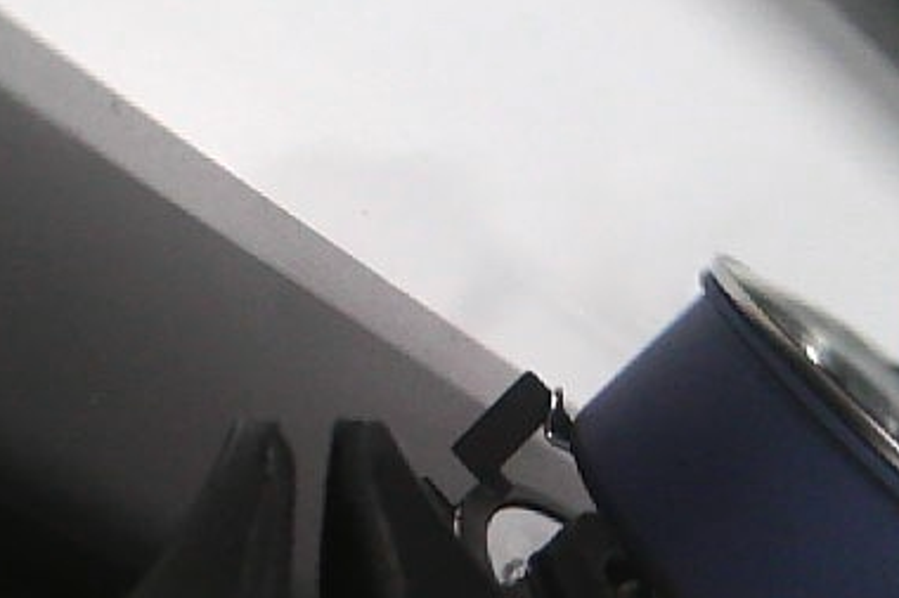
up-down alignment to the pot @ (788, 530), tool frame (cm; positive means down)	15.5
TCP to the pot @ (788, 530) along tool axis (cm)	19.7
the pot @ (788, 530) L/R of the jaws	right
